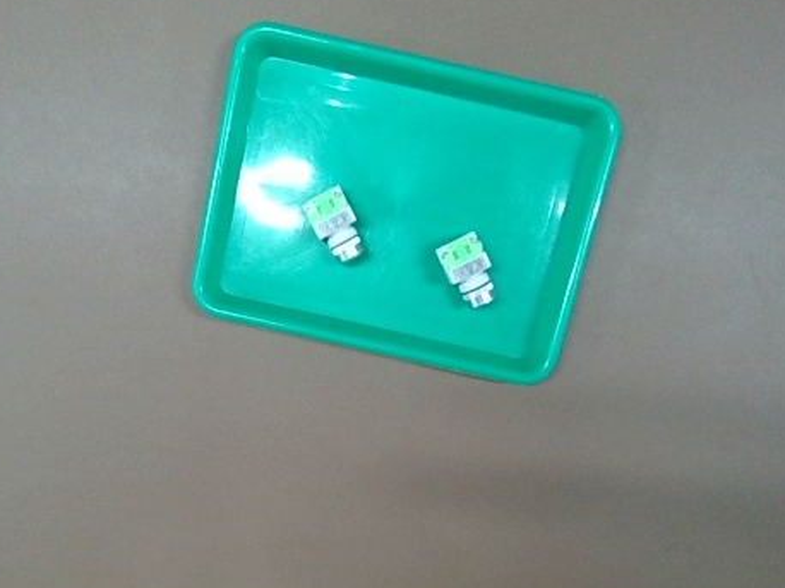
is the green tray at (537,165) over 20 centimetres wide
yes

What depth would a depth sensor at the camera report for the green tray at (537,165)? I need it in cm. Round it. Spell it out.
fifty-nine centimetres

